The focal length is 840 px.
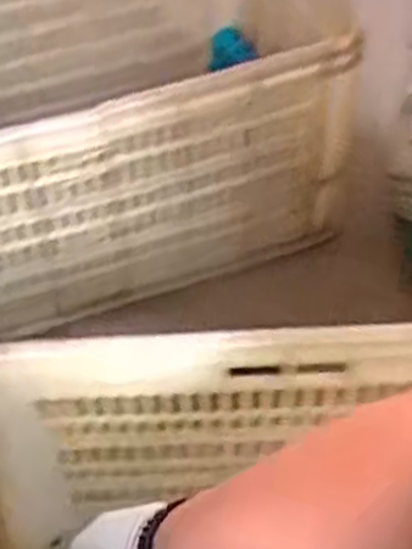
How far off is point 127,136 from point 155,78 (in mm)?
432

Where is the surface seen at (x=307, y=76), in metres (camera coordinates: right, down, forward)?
(0.106, -0.204, 0.906)

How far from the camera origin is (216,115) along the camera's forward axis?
35.55 inches

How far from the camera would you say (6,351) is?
638mm

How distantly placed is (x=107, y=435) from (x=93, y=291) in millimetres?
308

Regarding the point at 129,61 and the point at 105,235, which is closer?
the point at 105,235

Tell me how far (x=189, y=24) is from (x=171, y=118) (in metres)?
0.41

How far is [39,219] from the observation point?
909 mm

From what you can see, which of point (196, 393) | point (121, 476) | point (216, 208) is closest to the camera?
point (196, 393)

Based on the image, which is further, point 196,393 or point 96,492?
point 96,492

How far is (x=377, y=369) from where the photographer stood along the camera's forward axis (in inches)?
26.26

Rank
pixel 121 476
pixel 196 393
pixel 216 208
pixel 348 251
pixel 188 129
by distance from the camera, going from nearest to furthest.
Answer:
pixel 196 393 < pixel 121 476 < pixel 188 129 < pixel 216 208 < pixel 348 251

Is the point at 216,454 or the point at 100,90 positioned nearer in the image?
the point at 216,454

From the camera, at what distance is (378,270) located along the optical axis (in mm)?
1118

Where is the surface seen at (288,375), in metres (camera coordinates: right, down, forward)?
(0.065, 0.080, 0.667)

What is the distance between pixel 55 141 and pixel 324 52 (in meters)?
0.29

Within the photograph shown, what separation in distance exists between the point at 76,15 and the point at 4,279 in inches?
16.84

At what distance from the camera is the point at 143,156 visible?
2.971 feet

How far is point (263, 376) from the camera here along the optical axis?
664 mm

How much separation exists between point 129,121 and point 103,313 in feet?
0.85

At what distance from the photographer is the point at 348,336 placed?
641 mm

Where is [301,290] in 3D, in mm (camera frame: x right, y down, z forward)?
(125, 21, 1105)

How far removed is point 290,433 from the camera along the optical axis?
28.39 inches
